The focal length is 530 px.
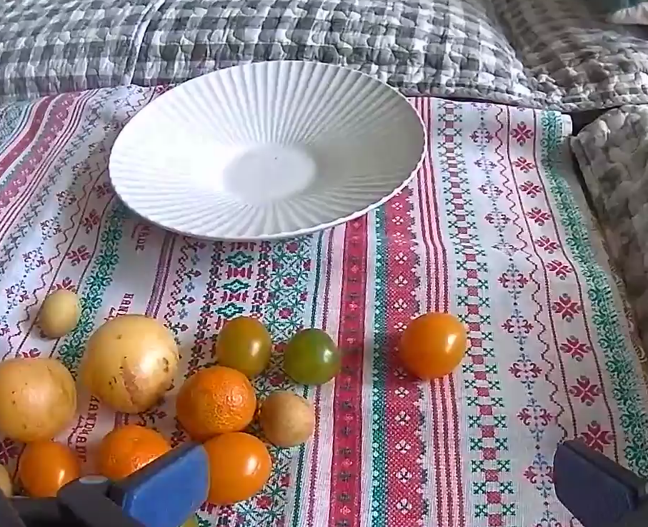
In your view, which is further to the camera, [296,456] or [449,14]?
[449,14]

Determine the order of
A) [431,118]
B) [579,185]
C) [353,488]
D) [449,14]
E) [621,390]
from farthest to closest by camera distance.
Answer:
[449,14]
[431,118]
[579,185]
[621,390]
[353,488]

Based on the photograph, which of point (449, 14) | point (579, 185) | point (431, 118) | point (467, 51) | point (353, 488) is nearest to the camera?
point (353, 488)

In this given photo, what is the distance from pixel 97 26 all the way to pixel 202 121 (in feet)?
0.673

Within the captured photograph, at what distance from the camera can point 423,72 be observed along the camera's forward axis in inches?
16.74

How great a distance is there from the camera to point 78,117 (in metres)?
0.437

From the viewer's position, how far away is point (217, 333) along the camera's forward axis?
0.288m

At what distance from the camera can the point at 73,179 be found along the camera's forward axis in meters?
0.373

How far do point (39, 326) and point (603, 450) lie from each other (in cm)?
32.0

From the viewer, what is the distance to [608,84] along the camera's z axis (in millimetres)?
386

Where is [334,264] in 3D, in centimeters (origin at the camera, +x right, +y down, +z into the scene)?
(0.6, 0.1, 31.0)

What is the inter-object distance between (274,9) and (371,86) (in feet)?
0.507

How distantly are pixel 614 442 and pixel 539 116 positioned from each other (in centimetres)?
25.9

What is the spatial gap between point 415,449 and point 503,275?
0.121 metres

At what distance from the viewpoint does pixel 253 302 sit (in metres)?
0.299

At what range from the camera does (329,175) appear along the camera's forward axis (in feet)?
1.194

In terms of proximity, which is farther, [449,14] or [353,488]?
[449,14]

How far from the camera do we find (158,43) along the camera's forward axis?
466 millimetres

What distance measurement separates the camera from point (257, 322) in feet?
0.876

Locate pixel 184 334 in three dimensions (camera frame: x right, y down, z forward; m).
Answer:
(-0.078, 0.038, 0.289)

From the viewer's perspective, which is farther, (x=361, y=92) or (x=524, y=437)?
(x=361, y=92)

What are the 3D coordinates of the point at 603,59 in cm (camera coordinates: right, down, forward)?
(24.1, -18.9, 40.3)

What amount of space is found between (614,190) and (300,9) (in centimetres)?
32.3
